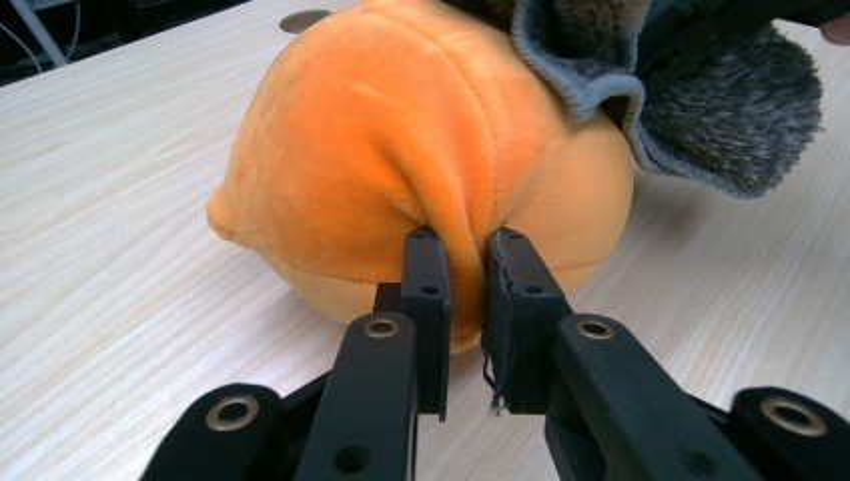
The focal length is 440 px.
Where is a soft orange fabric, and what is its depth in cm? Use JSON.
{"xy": [407, 133], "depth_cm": 10.1}
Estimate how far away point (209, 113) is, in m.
0.284
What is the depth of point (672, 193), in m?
0.222
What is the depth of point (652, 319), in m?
0.174
